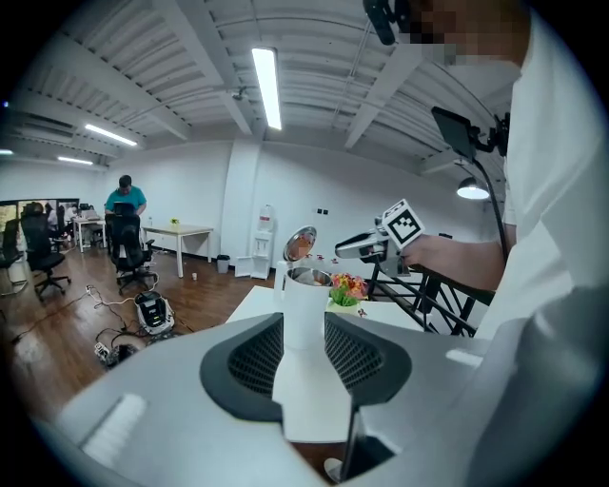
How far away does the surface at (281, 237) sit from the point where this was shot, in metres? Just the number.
2.81
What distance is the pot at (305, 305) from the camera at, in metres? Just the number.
0.35
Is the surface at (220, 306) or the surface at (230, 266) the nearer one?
surface at (220, 306)
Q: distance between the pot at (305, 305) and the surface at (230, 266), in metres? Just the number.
2.80
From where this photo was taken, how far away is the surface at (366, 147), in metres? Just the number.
2.49
